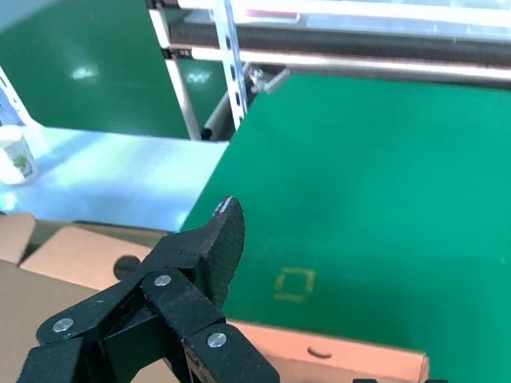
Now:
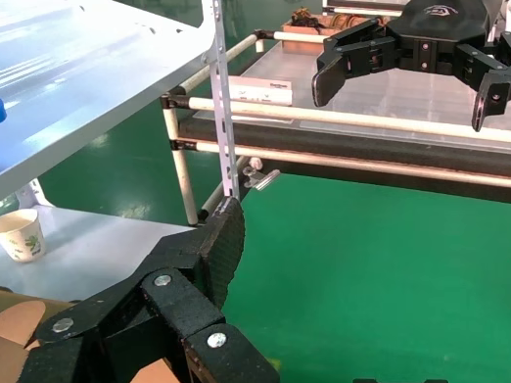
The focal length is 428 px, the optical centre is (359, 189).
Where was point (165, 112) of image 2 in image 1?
[152, 13]
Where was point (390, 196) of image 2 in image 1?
[417, 92]
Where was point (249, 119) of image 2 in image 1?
[248, 19]
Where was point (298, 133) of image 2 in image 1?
[305, 33]
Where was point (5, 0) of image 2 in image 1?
out of view
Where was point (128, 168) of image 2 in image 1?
[121, 95]
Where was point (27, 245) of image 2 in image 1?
[17, 166]
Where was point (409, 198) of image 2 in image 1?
[440, 93]
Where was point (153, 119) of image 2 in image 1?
[140, 42]
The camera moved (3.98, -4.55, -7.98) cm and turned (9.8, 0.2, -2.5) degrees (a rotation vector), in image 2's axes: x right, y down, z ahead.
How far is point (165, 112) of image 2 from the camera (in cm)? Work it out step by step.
In image 1: (152, 13)
Lens distortion: small
With the camera's turn undone = (152, 13) rotated by (-9.8, -0.2, 2.5) degrees = (167, 85)
Parallax in y = 85 - 112 = -27 px
Pixels from centre = 85 - 189 = -104 px
Depth = (focal length * move down - pixels from centre * move ahead) / parallax = (428 * (-4.55) - (-104) * (-7.98)) / (-27) = (-1947.4 - 829.92) / (-27) = -2777.32 / (-27) = 102.9 cm
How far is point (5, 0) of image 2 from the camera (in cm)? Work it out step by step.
In image 1: out of view, so can't triangulate
Depth ≈ 58.1 cm
